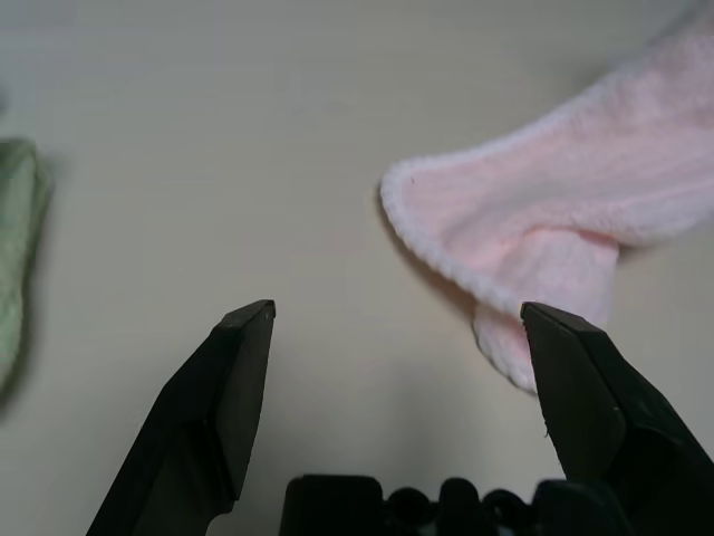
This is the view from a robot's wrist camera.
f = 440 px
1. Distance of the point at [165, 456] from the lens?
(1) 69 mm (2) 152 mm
(1)
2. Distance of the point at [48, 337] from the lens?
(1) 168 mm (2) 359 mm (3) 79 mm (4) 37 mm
(1)
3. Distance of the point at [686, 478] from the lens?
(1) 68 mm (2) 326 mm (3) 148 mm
(1)
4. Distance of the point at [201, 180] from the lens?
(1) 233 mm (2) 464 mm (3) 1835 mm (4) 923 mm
(1)
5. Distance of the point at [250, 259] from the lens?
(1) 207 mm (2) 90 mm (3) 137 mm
(1)
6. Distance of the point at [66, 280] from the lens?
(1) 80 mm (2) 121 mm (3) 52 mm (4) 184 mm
(4)
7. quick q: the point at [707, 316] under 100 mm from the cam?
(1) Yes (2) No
(2)
